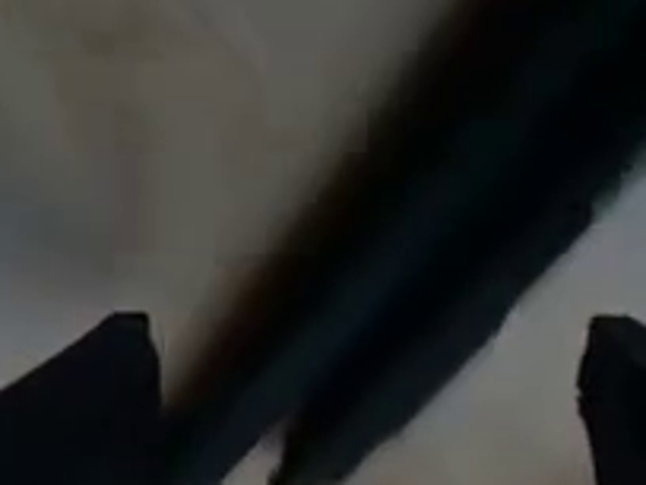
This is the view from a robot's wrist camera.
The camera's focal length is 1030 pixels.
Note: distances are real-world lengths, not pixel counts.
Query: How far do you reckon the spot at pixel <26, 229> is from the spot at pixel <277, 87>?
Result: 2.9 centimeters.
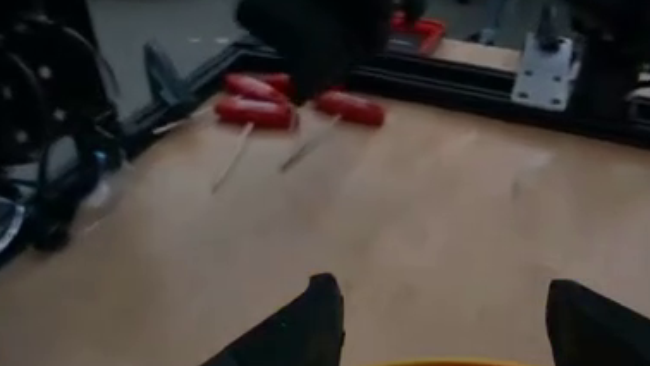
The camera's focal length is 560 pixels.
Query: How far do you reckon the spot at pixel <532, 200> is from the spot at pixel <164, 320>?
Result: 28.1 centimeters.
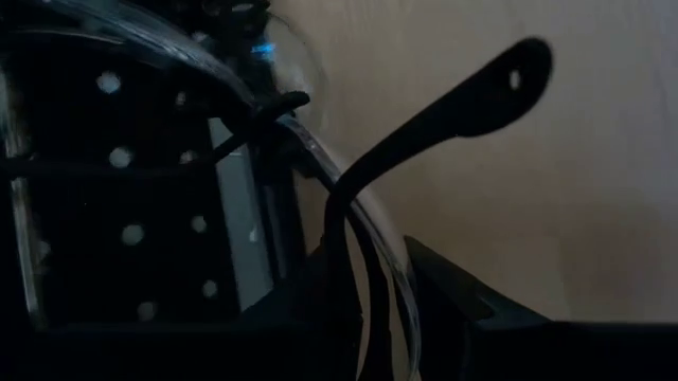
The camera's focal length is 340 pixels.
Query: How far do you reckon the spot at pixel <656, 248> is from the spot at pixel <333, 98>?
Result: 15.2 centimeters.
